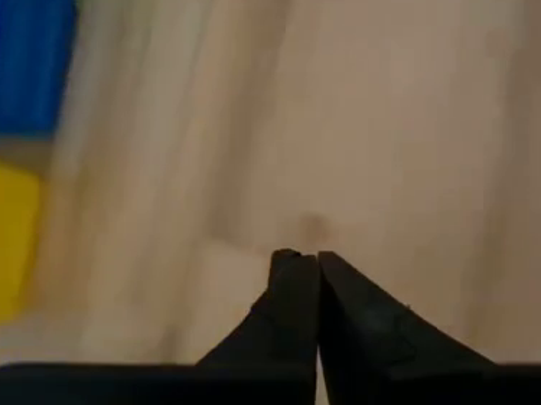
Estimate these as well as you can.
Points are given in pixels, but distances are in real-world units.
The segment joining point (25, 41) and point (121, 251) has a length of 132 millimeters.
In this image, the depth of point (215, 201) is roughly 259 millimeters.
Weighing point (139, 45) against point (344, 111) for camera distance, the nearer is point (344, 111).
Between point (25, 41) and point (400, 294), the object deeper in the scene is point (25, 41).
